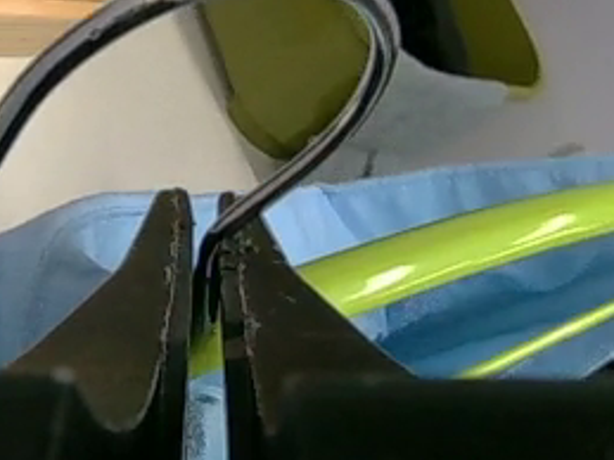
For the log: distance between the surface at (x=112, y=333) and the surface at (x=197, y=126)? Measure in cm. 65.6 cm
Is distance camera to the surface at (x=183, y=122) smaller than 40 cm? no
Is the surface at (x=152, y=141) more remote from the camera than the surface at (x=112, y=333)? yes
